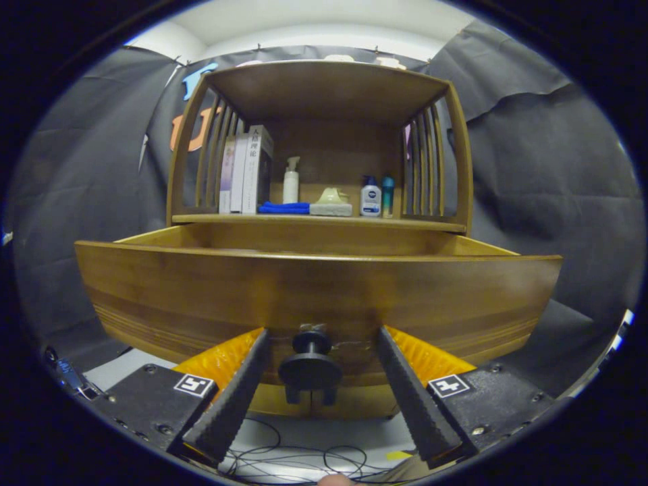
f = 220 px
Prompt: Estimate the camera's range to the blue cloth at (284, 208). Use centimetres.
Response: 52 cm.

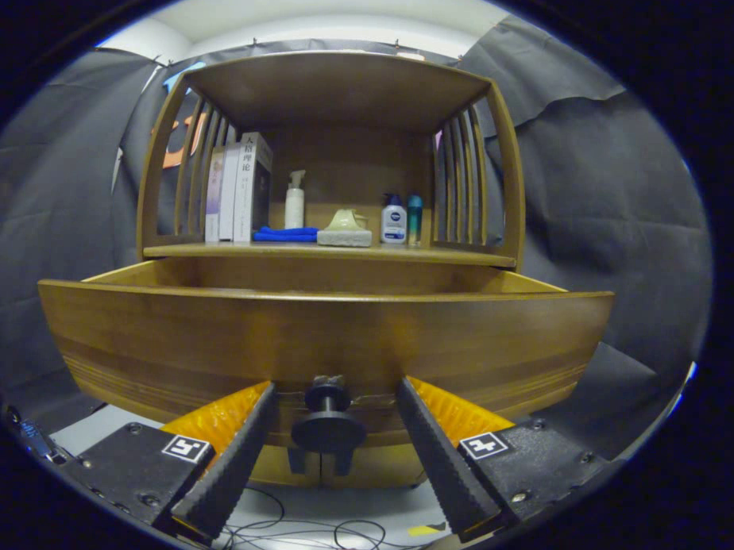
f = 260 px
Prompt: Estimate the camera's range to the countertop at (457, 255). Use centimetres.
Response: 32 cm.

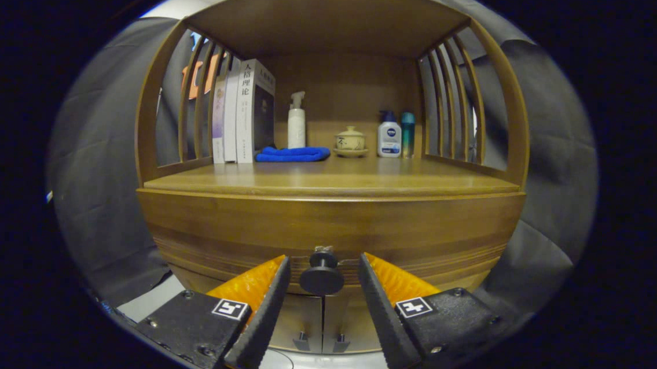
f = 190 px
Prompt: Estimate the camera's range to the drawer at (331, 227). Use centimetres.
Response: 16 cm.

